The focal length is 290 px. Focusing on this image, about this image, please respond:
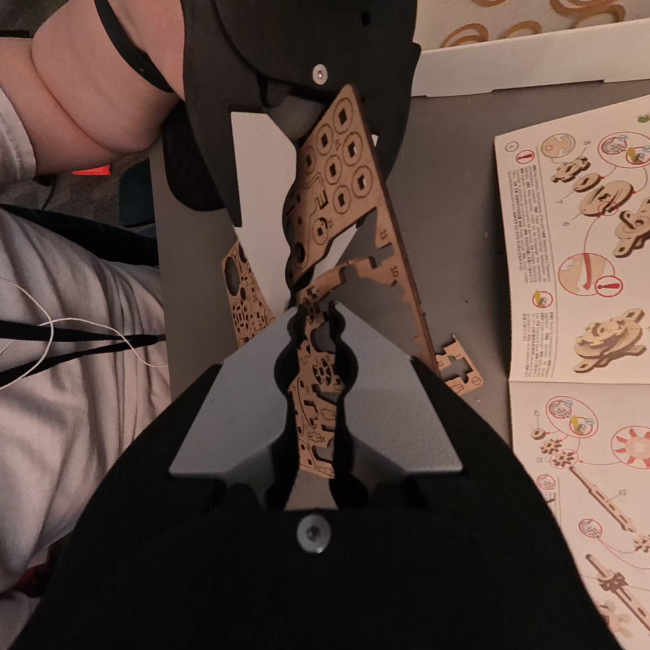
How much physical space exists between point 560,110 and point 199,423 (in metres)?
0.241

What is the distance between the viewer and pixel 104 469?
0.298m

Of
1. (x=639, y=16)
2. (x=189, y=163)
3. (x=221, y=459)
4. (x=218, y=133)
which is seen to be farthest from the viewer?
(x=189, y=163)

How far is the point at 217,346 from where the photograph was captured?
25.9cm

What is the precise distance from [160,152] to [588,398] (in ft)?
1.298

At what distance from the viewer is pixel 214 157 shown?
109 mm

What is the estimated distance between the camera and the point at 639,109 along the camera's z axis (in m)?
0.156

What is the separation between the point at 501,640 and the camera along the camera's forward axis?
0.039 metres

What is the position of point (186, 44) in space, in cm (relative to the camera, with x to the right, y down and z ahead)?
(-4.4, -8.8, 9.2)

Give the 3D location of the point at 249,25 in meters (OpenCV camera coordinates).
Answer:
(-0.024, -0.094, 0.093)

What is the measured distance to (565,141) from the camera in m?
0.166

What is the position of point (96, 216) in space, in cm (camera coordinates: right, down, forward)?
(-117.1, -55.3, 146.6)

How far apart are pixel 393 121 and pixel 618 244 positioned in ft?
0.415

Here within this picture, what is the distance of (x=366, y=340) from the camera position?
4.20 inches

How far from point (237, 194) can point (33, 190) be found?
7.582 feet

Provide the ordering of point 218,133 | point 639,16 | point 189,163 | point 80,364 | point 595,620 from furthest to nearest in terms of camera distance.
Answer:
point 80,364
point 189,163
point 639,16
point 218,133
point 595,620

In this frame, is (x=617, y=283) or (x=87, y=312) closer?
(x=617, y=283)

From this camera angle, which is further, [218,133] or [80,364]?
[80,364]

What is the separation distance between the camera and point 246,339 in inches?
8.14

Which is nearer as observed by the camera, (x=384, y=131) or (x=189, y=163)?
(x=384, y=131)

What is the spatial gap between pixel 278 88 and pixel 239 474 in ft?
0.416

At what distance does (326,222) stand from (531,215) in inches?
4.72

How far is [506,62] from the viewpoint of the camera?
0.162 meters
